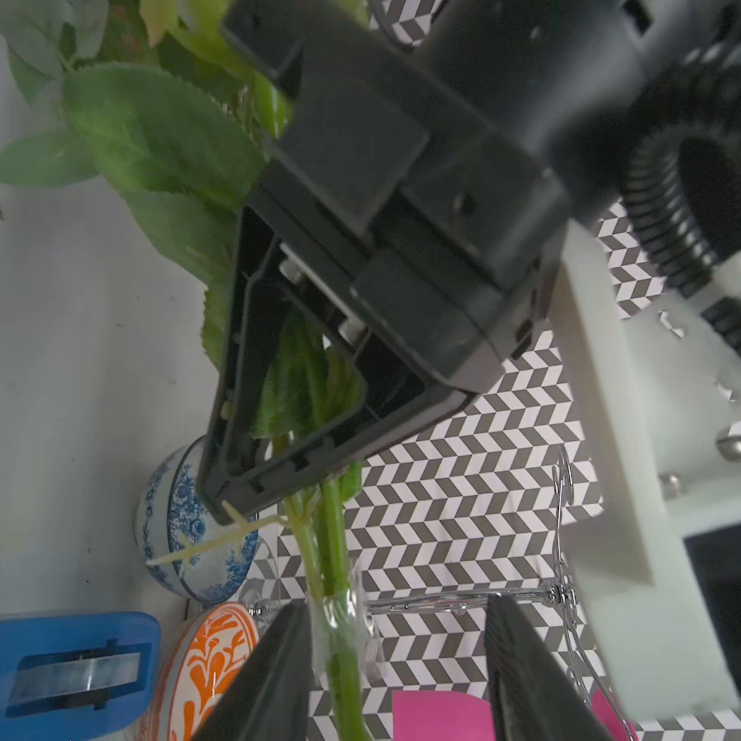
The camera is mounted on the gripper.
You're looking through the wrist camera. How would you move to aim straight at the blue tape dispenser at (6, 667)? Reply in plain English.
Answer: In the plane at right angles to the fingers, the tool must move to align with the blue tape dispenser at (6, 667) by 16.9 cm left and 10.4 cm down.
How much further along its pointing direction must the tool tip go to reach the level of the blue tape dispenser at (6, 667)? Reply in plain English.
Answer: Measured along the approach axis, the fingertips are short of the blue tape dispenser at (6, 667) by 5.2 cm.
